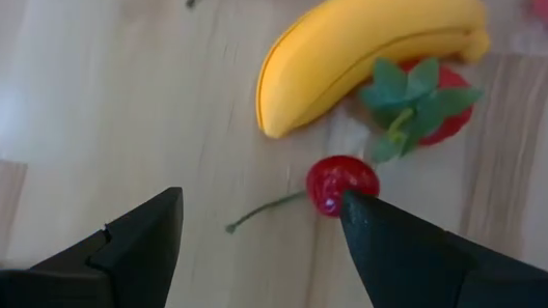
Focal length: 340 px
If the strawberry at <422, 99> were pushed directly toward the centre of the photo, which way would it move in the image, right or left? left
Compared with the left side of the image, does the right side show more or less of the banana? more
Suppose the picture is rotated 270 degrees clockwise. Is the strawberry at <422, 99> then in the top or bottom half? top
Which half of the photo, left or right, would you crop off to get rid of the banana? right
If y counts upward from the bottom of the image, does max(y of the banana, y of the strawberry at <422, 99>) equal the y of the banana? yes
